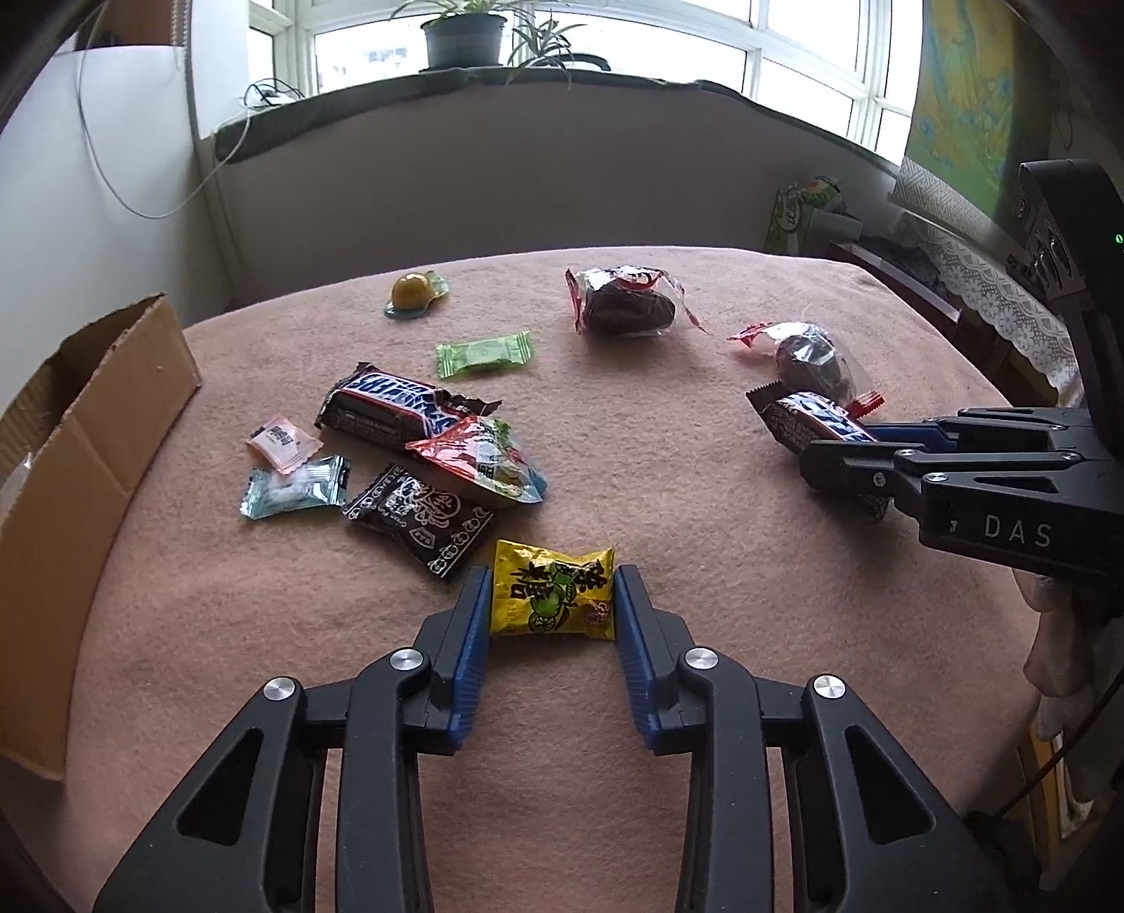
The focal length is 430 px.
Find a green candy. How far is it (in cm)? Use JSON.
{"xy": [505, 350], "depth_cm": 20.3}
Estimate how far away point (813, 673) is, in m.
0.105
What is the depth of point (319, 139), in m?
0.451
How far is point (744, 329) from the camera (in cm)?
24.1
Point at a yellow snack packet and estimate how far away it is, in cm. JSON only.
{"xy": [544, 590], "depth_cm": 11.4}
